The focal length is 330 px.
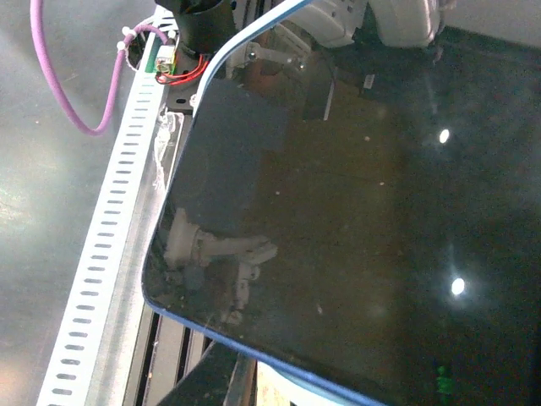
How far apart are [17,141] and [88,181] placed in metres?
0.107

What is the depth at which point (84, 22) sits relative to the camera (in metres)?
0.423

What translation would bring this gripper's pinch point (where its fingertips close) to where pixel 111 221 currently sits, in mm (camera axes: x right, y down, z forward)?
(-153, -17, 221)

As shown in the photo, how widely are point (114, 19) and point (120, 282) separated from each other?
33.9cm

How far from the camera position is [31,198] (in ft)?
1.093

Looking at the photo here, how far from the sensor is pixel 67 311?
0.287 meters

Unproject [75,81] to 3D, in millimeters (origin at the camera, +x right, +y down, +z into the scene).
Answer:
(-229, -144, 387)

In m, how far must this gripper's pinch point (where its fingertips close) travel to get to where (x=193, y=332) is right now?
0.207

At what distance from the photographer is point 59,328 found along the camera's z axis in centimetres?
28.3

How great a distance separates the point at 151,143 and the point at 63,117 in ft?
0.384

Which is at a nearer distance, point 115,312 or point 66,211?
point 115,312

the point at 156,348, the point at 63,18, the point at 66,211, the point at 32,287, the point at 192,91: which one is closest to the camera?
the point at 156,348

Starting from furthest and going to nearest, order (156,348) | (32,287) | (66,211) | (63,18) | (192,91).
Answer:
(63,18) > (192,91) > (66,211) > (32,287) > (156,348)

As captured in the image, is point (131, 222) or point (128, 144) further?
point (128, 144)

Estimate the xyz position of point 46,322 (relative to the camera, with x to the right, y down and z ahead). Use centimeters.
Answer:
(-19.5, 10.5, 28.6)

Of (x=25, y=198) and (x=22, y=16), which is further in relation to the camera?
(x=22, y=16)

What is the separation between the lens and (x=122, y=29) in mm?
414

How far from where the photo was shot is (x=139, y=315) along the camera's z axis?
28.3 cm

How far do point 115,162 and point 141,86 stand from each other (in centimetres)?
9.8

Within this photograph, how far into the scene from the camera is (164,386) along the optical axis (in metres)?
0.261

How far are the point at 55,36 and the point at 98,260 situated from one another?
313 millimetres

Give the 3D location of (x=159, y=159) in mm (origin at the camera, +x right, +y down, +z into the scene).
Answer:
(-112, -44, 336)

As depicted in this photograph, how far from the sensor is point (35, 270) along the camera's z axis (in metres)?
0.304

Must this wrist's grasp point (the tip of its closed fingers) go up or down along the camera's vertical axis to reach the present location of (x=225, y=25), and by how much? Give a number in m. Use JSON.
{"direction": "up", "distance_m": 0.221}

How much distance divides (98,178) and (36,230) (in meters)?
0.076

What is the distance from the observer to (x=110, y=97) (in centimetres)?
36.5
